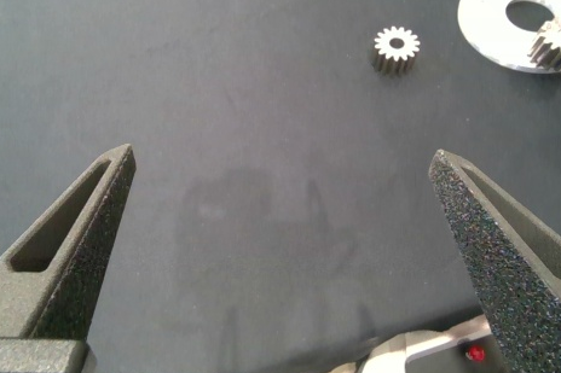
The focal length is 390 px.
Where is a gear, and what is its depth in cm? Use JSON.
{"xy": [397, 48], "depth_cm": 39.2}
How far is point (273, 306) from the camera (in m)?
0.316
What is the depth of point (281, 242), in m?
0.337
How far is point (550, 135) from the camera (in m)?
0.353
